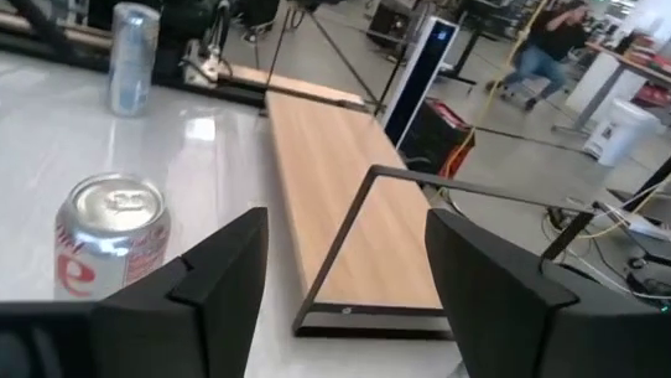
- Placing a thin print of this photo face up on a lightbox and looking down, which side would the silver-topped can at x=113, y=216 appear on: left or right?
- Left.
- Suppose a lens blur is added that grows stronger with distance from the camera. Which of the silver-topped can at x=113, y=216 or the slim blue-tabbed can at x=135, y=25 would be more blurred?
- The slim blue-tabbed can.
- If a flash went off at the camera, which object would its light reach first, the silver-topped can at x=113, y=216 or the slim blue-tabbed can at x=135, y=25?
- The silver-topped can.
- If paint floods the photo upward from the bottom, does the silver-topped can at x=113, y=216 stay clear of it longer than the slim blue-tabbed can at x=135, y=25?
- No.
